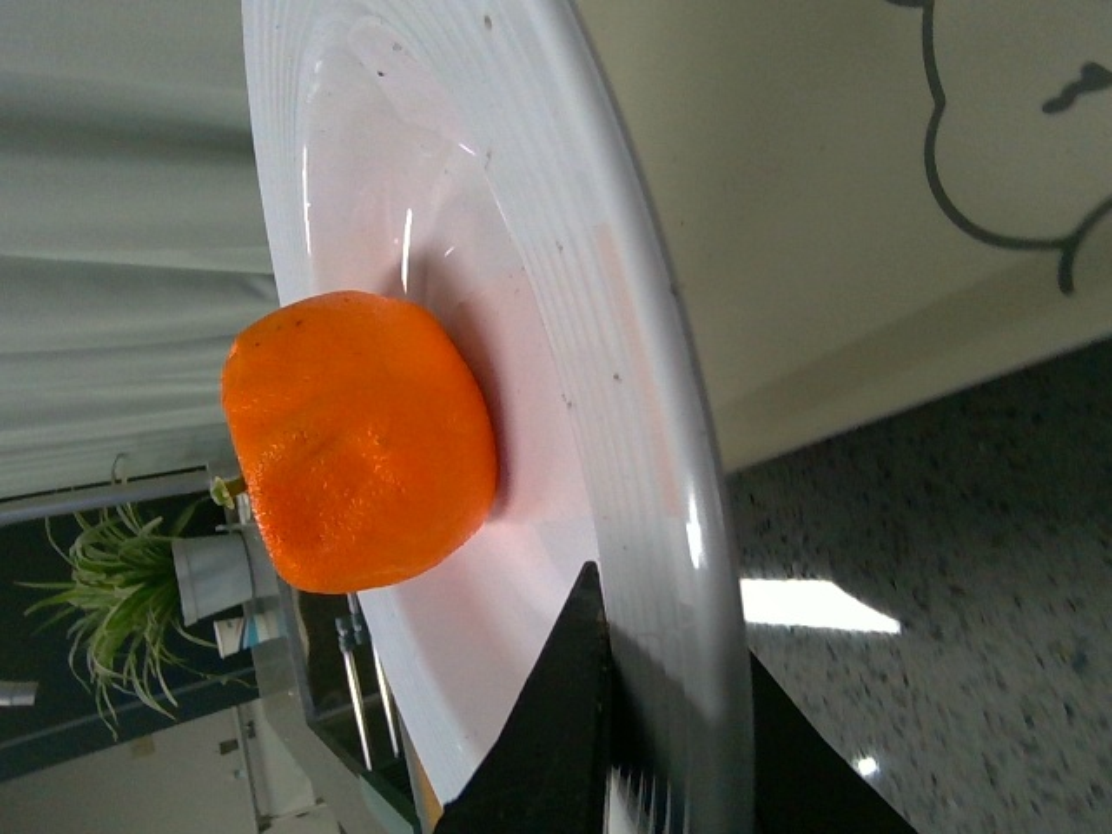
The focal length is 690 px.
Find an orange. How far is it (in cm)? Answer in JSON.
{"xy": [357, 443], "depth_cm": 13.8}
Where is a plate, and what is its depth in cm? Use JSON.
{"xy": [671, 452], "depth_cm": 5.8}
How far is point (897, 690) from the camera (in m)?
0.172
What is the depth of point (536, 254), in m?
0.069
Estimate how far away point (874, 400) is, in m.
0.158
